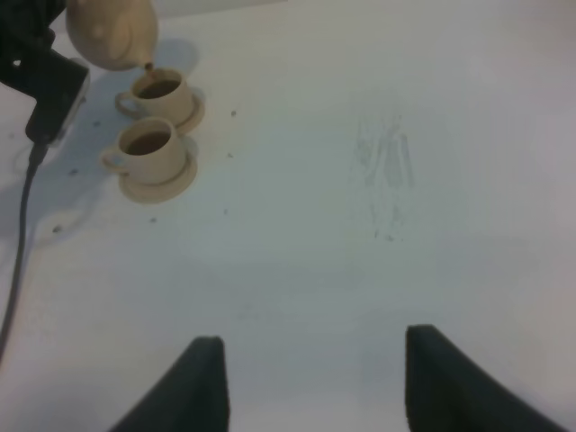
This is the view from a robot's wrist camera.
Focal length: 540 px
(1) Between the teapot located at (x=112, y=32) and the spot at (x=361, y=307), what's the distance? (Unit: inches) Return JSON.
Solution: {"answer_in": 12.7}
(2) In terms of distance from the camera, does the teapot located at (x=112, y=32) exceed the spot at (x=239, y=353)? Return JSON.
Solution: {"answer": true}
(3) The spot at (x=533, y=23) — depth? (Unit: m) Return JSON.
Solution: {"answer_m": 0.617}
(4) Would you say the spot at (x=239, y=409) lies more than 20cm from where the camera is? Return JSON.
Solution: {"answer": true}
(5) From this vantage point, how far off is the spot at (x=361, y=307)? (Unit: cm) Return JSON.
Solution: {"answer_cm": 41.7}
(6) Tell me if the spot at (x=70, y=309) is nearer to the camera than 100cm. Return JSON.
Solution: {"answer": true}
